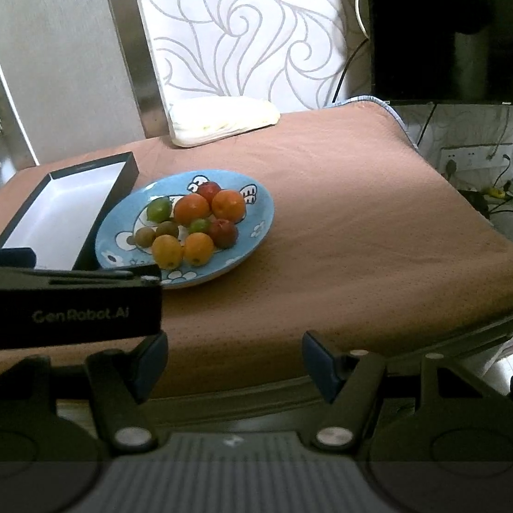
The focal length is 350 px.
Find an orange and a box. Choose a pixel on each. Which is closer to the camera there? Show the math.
Orange: pixel (228, 205), depth ≈ 37.7 cm
Box: pixel (60, 218), depth ≈ 48.5 cm
Depths: 37.7 < 48.5
Closer to the camera: orange
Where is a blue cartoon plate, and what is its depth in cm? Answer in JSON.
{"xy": [117, 250], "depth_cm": 38.2}
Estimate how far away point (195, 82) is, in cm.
68.9
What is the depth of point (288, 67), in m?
0.686
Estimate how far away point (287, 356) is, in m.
0.259
